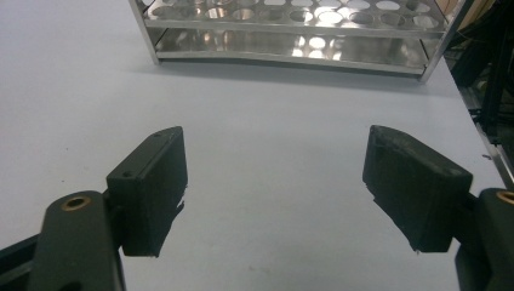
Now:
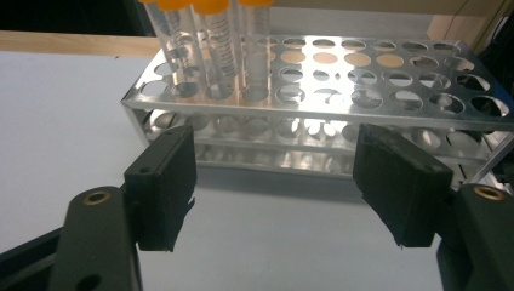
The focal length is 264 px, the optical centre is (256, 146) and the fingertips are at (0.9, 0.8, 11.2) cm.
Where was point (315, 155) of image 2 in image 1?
[325, 40]
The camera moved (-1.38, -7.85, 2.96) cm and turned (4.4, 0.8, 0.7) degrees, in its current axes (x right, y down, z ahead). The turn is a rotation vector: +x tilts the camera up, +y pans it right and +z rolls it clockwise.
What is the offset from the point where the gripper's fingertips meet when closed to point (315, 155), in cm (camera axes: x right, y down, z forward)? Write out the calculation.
Same point in image 1: (325, 40)
Lens distortion: small
Without the rotation = (325, 40) rotated by (-4.4, -0.8, -0.7) degrees = (318, 62)
Shift in y = 62 − 155 = -93 px
Pixels from centre = 62 − 146 = -84 px
Depth = (focal length × move down − pixels from centre × move ahead) / shift = (264 × (-7.85) − (-84) × 2.96) / (-93) = (-2072.4 − (-248.64)) / (-93) = -1823.76 / (-93) = 19.6 cm
Right of the camera = (x − centre x) × depth / focal length = (315 − 256) × 19.6 / 264 = 4.4 cm
Down from the camera = (y − centre y) × depth / focal length = (155 − 146) × 19.6 / 264 = 0.7 cm
Offset = (right, down, depth) − fingertips = (4.4, 0.7, 19.6) − (0.9, 0.8, 11.2) = (3.5, -0.1, 8.4) cm
Is that point where the fingertips would close? no
